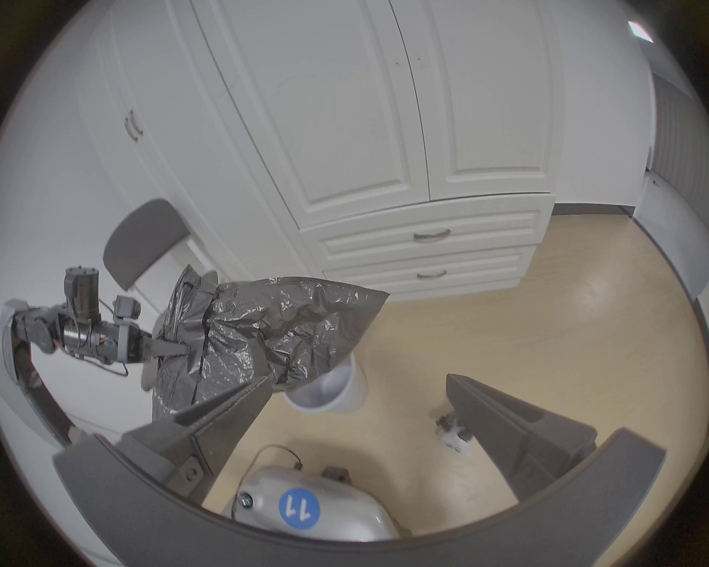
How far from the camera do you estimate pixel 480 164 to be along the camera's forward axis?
37.0 cm

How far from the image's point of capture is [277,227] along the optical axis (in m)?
0.580

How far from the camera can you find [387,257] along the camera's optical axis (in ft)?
2.039

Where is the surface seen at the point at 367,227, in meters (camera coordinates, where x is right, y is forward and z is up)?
(0.039, 0.544, 0.164)

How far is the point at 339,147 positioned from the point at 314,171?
3.54 inches

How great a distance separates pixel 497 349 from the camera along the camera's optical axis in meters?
0.561

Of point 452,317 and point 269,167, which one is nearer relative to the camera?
point 269,167

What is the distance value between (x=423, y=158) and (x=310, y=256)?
46.6 centimetres

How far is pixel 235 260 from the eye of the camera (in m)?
0.717

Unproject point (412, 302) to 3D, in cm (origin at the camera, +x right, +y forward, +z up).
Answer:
(25.0, 80.9, -7.7)

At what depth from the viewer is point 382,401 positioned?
22.88 inches

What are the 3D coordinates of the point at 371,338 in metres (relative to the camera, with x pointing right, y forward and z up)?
(0.067, 0.754, -0.219)

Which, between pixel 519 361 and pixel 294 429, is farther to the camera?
pixel 294 429

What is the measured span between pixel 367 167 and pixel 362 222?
0.153 m

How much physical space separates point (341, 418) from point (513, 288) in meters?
0.864

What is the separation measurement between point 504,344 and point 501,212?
1.487ft

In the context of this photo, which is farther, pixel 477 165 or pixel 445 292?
pixel 445 292

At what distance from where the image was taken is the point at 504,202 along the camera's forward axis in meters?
0.415

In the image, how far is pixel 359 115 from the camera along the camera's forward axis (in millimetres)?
333

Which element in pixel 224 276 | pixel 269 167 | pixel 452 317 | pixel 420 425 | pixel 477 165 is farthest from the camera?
pixel 224 276

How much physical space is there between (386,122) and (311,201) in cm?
28.4

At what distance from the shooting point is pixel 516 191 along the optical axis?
39.2 cm

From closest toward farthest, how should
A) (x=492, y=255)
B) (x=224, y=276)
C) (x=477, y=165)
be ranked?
(x=477, y=165), (x=492, y=255), (x=224, y=276)
